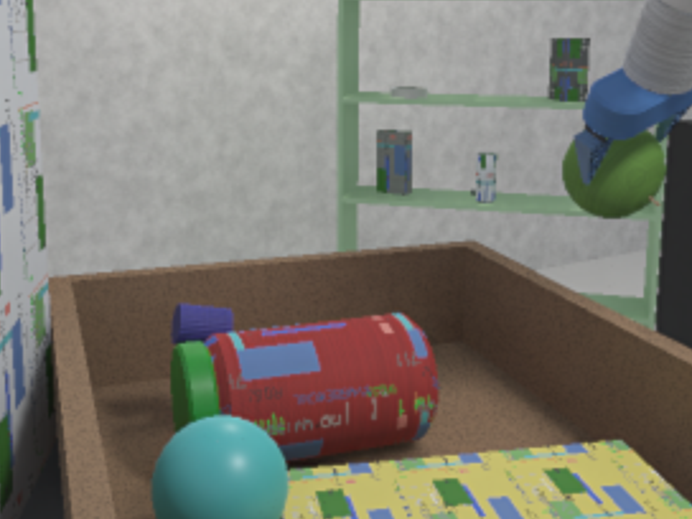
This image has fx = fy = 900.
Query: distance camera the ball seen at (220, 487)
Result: 359 millimetres
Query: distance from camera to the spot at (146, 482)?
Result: 472 millimetres
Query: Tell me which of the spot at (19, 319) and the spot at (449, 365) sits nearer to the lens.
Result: the spot at (19, 319)
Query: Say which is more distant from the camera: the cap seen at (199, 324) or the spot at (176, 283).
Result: the spot at (176, 283)
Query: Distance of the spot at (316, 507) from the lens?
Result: 396 millimetres
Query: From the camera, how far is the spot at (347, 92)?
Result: 2409 millimetres
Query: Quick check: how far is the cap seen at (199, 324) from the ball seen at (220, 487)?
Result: 151 millimetres
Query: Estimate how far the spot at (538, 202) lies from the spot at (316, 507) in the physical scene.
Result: 2082 millimetres
